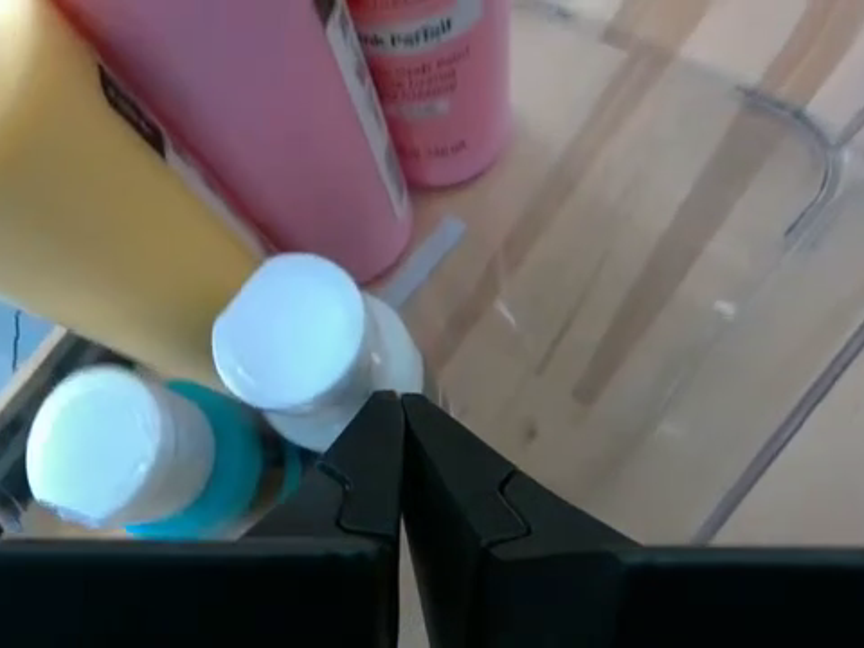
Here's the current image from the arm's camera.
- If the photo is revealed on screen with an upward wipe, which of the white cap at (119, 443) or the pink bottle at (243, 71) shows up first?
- the white cap
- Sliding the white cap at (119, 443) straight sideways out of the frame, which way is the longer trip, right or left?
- right
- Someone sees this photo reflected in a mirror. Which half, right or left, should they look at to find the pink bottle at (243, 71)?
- right
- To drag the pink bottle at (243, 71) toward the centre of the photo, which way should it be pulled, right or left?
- right
